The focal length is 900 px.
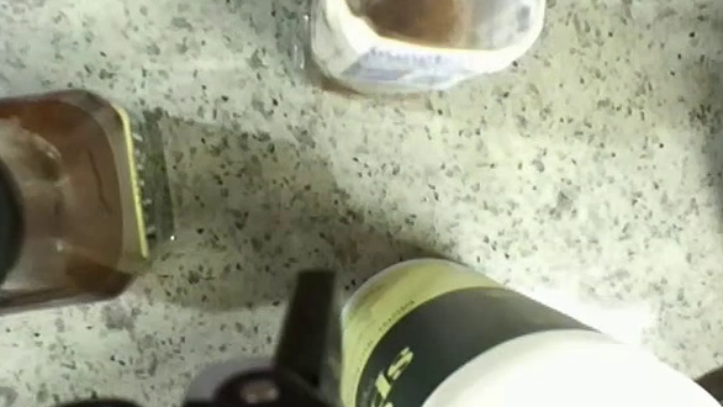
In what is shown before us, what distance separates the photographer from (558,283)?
41.3 cm

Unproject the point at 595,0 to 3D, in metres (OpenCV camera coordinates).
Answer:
(0.107, -0.093, 0.410)

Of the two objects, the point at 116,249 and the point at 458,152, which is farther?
the point at 458,152

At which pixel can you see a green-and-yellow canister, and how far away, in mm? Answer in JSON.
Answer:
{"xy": [465, 341], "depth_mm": 239}

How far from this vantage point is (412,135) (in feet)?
1.319

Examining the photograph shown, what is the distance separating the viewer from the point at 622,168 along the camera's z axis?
16.34 inches

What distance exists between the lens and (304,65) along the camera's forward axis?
395 mm

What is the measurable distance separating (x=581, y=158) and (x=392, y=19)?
206mm

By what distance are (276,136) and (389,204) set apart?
0.057m

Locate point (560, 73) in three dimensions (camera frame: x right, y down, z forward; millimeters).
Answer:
(91, -60, 409)

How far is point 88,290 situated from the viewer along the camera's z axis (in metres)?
0.260

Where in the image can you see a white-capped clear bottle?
[418, 8]

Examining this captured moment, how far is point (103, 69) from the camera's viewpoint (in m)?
0.385

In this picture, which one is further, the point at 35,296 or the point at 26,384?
the point at 26,384

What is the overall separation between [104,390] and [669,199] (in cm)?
26.8

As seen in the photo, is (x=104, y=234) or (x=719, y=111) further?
(x=719, y=111)

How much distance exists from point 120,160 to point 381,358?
0.099 m

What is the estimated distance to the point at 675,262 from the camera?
1.380 ft

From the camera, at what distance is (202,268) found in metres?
0.393
